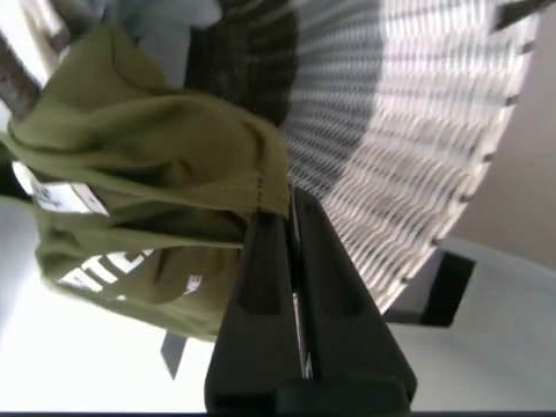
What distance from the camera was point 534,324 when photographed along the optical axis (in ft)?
3.05

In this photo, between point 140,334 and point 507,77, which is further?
point 140,334

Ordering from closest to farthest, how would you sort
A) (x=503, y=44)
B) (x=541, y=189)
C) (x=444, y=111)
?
(x=503, y=44)
(x=444, y=111)
(x=541, y=189)

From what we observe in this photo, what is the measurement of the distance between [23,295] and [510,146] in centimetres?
98.9

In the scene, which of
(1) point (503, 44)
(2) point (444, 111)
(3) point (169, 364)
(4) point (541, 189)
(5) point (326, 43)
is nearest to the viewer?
(1) point (503, 44)

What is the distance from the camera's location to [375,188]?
382 millimetres

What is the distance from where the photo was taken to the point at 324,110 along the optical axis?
474 mm

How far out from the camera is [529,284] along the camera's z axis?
95.0 cm

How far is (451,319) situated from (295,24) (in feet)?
3.03

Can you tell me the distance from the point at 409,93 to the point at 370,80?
0.191ft

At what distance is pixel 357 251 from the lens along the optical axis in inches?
14.24

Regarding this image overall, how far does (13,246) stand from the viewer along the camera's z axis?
541mm

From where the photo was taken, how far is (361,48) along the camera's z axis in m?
0.42

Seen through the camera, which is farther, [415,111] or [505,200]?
[505,200]

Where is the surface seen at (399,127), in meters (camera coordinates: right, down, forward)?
(0.120, -0.080, 0.381)

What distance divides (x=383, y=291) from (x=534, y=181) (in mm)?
667

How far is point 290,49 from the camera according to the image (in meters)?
0.52

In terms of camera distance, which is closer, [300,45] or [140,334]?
[300,45]

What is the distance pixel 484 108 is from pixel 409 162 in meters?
0.08

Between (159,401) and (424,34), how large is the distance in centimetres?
77.1

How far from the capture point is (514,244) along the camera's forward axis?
81.9 cm

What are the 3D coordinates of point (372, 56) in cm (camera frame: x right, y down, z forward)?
(10.1, -16.4, 40.9)

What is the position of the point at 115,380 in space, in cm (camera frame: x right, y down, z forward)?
(-30.4, 32.2, 67.9)
